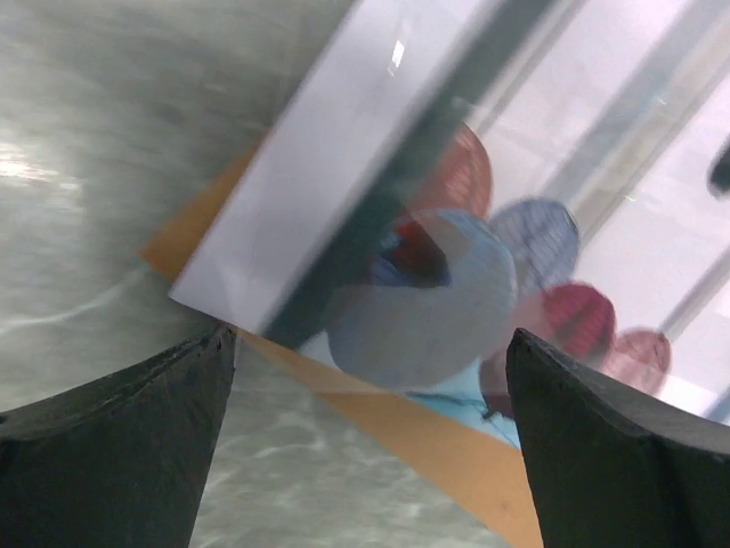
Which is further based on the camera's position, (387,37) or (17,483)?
(387,37)

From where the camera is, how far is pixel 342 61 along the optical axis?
0.423 ft

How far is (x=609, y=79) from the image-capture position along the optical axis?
151mm

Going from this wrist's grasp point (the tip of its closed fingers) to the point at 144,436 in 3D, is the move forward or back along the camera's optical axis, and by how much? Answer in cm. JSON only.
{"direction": "back", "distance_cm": 5.3}

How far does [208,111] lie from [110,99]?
0.073 ft

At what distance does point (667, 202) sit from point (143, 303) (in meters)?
0.183

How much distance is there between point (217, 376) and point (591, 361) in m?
0.150

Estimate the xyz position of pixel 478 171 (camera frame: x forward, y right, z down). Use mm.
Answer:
(152, 36, -32)

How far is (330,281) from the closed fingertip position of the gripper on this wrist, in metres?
0.021

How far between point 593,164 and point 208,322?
13.5 cm

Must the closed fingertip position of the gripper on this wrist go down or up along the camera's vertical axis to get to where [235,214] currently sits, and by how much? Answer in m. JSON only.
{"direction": "up", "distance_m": 0.035}

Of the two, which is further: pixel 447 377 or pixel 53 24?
pixel 447 377

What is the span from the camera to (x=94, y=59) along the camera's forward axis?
0.381ft

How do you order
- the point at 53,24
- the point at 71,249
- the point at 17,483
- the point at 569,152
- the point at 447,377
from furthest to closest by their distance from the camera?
1. the point at 447,377
2. the point at 569,152
3. the point at 71,249
4. the point at 53,24
5. the point at 17,483

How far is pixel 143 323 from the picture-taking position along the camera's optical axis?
146 mm

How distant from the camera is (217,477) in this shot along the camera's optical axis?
0.581 feet

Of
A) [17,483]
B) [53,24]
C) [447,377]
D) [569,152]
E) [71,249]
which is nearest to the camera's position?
[17,483]

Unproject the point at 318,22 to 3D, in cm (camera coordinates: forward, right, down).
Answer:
(12.4, -1.1, -6.3)

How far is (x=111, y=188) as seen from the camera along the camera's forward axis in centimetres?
12.8

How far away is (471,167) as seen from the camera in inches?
5.94

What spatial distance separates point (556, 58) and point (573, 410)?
0.105 m

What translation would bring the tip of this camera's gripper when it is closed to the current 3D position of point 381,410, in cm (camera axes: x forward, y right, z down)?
(3.5, 0.5, 3.3)

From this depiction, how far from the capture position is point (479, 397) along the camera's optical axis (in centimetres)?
19.3

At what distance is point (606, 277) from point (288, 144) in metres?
0.129

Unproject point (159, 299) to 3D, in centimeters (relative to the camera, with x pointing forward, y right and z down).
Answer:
(14.4, -5.9, 0.7)

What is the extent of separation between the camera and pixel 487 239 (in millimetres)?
163
